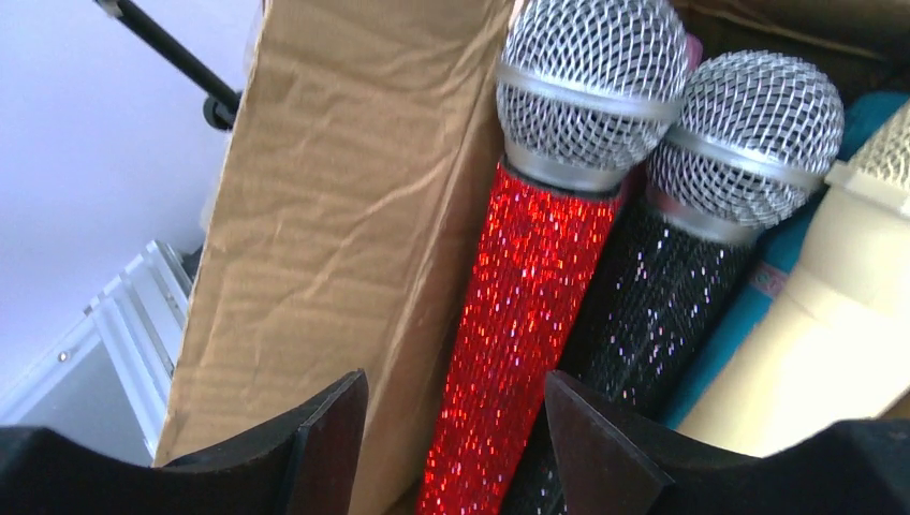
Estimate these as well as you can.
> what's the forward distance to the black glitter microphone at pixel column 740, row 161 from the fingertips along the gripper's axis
21 mm.
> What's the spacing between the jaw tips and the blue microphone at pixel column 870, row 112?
137 mm.
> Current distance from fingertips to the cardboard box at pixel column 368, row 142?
75 mm.
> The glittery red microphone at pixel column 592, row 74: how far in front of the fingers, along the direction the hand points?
27 mm.
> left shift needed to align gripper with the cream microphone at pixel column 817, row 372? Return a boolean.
False
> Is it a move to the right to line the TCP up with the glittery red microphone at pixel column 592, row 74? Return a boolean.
True
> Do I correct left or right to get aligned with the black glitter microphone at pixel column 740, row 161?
Right.
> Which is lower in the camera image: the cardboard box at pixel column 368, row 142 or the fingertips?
The fingertips.
